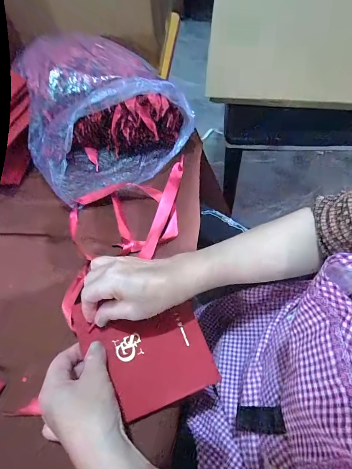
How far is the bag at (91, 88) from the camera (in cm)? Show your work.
Endpoints: (29, 122), (194, 122)
Actual size ≈ 28.4 cm
Apparent size = 194 - 29 = 165 px
Focal length ≈ 280 px
Depth = focal length * actual size / apparent size = 280 * 28.4 / 165 = 48.2 cm
